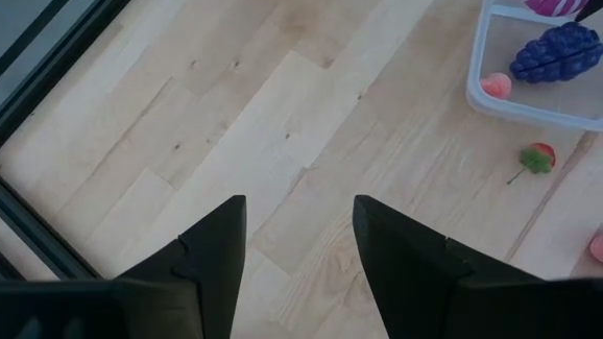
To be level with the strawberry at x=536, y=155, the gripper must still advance 7.2 in.
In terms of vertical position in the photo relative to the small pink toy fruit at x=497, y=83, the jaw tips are further down.
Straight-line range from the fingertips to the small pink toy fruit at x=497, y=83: 11.3 in.
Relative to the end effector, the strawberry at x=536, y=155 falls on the right.
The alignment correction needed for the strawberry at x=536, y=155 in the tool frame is 8.8 in to the right and 1.9 in down.
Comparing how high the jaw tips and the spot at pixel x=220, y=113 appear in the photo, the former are lower.
